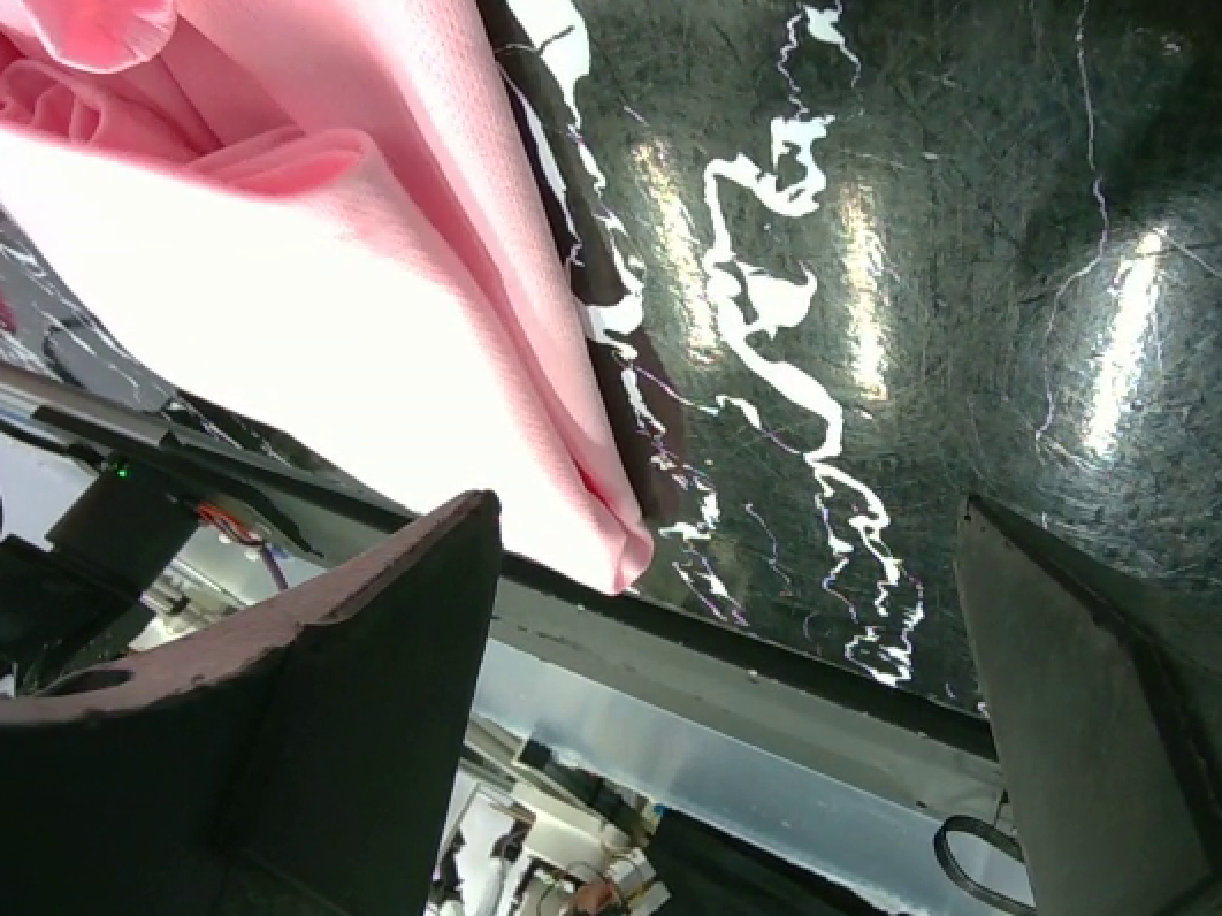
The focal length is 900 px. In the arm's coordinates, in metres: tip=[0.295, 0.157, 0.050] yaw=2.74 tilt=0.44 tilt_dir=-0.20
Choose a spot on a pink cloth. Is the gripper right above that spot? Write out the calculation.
Pink cloth: pixel (256, 150)
Spot straight below the gripper: (819, 326)
Offset right in the image ≈ -0.110 m
Offset up in the image ≈ 0.019 m
Image right, in the arm's axes = (cos(yaw), sin(yaw)) = (cos(2.74), sin(2.74)) = (-0.920, 0.391)
Image up, in the arm's axes = (-sin(yaw), cos(yaw)) = (-0.391, -0.920)
Move = offset right × image right + offset up × image up = -0.110 × (-0.920, 0.391) + 0.019 × (-0.391, -0.920) = (0.094, -0.060) m
Target = tip + move = (0.295, 0.157) + (0.094, -0.060) = (0.389, 0.097) m
Length of the move = √(0.094² + (-0.060)²) = 0.112 m
Lined up (within 0.02 m)? 0.112 ≥ 0.02, so no
